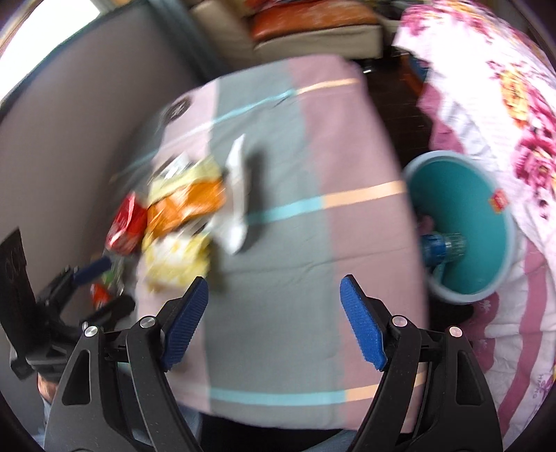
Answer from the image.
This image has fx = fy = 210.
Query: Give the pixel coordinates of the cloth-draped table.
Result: [295, 243]
